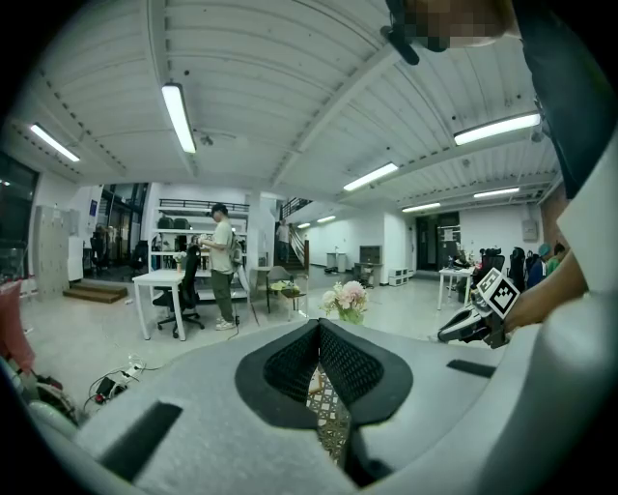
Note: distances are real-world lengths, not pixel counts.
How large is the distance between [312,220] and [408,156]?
4.540 meters

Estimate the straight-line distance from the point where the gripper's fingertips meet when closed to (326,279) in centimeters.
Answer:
479.2

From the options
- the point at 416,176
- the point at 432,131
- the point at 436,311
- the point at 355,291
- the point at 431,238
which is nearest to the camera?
the point at 355,291

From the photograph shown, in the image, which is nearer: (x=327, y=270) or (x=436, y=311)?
(x=436, y=311)

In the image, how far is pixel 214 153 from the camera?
84.23 inches

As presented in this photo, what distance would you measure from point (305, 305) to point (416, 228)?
572.2 cm

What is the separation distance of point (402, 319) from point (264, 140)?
11.747 feet

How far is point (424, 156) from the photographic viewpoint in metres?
2.094

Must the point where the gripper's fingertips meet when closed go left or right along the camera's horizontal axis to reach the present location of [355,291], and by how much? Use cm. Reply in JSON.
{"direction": "right", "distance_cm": 11.0}

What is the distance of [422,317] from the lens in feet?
6.722

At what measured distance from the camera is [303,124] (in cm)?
171.5

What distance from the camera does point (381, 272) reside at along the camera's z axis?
4405 mm

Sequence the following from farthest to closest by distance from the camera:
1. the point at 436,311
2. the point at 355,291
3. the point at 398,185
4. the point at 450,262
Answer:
the point at 398,185
the point at 450,262
the point at 436,311
the point at 355,291

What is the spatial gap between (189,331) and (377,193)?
5.243m

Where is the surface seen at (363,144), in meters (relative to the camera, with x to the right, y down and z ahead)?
(0.815, -1.740, 2.087)

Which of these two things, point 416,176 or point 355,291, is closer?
point 355,291

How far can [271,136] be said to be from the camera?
6.404ft

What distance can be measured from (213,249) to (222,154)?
6.313ft

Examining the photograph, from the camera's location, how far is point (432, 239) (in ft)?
16.770

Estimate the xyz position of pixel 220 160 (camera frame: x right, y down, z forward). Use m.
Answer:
(-1.887, -1.774, 2.379)

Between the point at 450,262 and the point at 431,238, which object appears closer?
the point at 450,262

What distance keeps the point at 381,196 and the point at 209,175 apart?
15.986 feet

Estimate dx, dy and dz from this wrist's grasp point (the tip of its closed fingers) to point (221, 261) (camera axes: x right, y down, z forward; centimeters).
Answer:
(-121.3, 11.8, 159.6)

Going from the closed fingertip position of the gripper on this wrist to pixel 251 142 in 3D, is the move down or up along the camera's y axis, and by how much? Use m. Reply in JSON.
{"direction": "up", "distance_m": 1.635}

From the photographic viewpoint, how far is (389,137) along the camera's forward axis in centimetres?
183.1

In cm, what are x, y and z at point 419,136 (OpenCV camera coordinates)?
(163.8, -174.8, 166.4)

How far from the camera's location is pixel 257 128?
5.652ft
